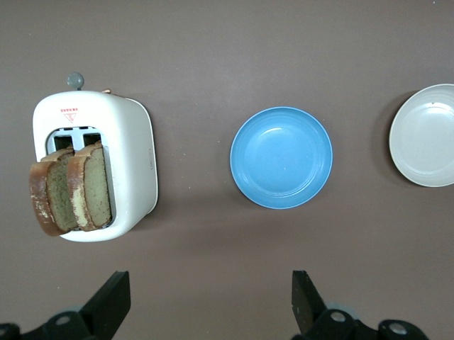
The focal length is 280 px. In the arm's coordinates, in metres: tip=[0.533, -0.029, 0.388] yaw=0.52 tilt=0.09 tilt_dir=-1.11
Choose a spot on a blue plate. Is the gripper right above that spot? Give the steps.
Blue plate: at (281, 152)
Going straight down, the gripper lands at: (225, 169)
Error right in the picture ≈ 0.112 m
Error up in the picture ≈ 0.031 m
Picture right, in the arm's axes = (cos(yaw), sin(yaw)) = (cos(0.52), sin(0.52)) = (0.868, 0.497)
Picture up, in the arm's axes = (-sin(yaw), cos(yaw)) = (-0.497, 0.868)
Move = error right × picture right + error up × picture up = 0.112 × (0.868, 0.497) + 0.031 × (-0.497, 0.868) = (0.082, 0.083) m
Target = tip + move = (0.533, -0.029) + (0.082, 0.083) = (0.615, 0.054) m
Distance to move = √(0.082² + 0.083²) = 0.117 m
Lined up (within 0.02 m)? 0.117 ≥ 0.02, so no
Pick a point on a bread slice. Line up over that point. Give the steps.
Bread slice: at (50, 194)
Going straight down, the gripper lands at: (225, 169)
Error right in the picture ≈ -0.207 m
Error up in the picture ≈ 0.011 m (as if seen from straight overhead; perspective puts the point's pixel below the landing spot)
Picture right, in the arm's axes = (cos(yaw), sin(yaw)) = (cos(0.52), sin(0.52)) = (0.868, 0.497)
Picture up, in the arm's axes = (-sin(yaw), cos(yaw)) = (-0.497, 0.868)
Move = error right × picture right + error up × picture up = -0.207 × (0.868, 0.497) + 0.011 × (-0.497, 0.868) = (-0.185, -0.093) m
Target = tip + move = (0.533, -0.029) + (-0.185, -0.093) = (0.348, -0.122) m
Distance to move = √((-0.185)² + (-0.093)²) = 0.207 m
Already lined up (within 0.02 m)? 0.207 ≥ 0.02, so no
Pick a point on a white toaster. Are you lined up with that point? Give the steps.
White toaster: at (78, 118)
Going straight down, the gripper lands at: (225, 169)
Error right in the picture ≈ -0.198 m
Error up in the picture ≈ 0.102 m
Picture right, in the arm's axes = (cos(yaw), sin(yaw)) = (cos(0.52), sin(0.52)) = (0.868, 0.497)
Picture up, in the arm's axes = (-sin(yaw), cos(yaw)) = (-0.497, 0.868)
Move = error right × picture right + error up × picture up = -0.198 × (0.868, 0.497) + 0.102 × (-0.497, 0.868) = (-0.223, -0.010) m
Target = tip + move = (0.533, -0.029) + (-0.223, -0.010) = (0.310, -0.039) m
Distance to move = √((-0.223)² + (-0.010)²) = 0.223 m
Lined up (within 0.02 m)? 0.223 ≥ 0.02, so no
